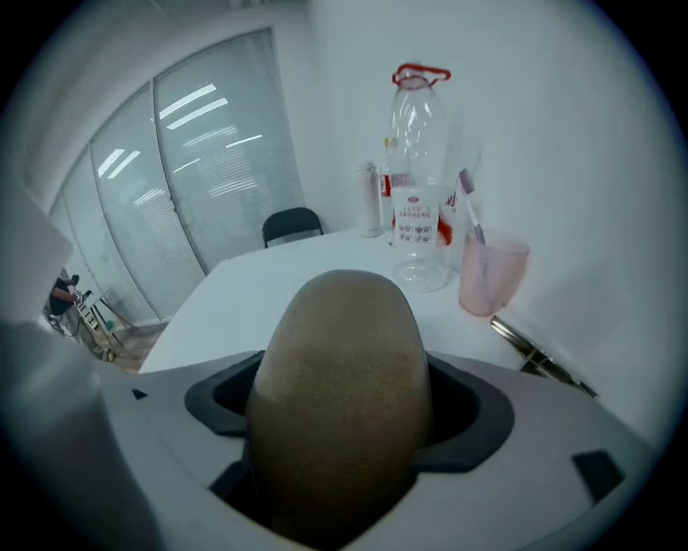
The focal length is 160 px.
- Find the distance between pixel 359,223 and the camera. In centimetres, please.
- 46.2cm.
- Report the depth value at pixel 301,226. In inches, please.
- 47.0in.
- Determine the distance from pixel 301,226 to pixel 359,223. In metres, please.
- 0.847m.
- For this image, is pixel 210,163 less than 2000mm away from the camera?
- Yes.
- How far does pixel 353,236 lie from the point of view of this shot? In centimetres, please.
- 49.7cm.
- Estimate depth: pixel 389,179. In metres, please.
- 0.307m.
